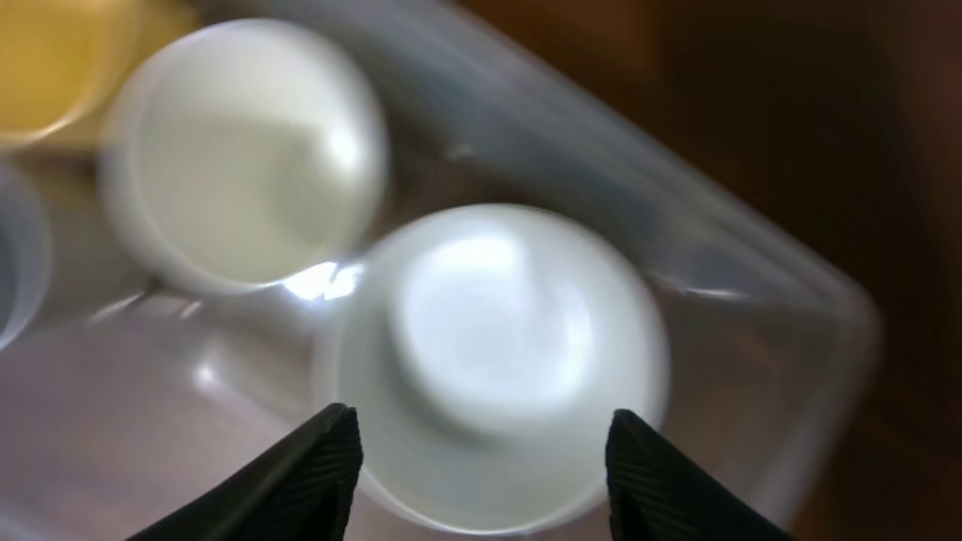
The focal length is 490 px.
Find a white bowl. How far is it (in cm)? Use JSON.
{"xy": [278, 87], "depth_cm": 14.6}
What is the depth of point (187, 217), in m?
0.144
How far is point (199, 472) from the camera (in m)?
0.232
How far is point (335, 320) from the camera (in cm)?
17.3
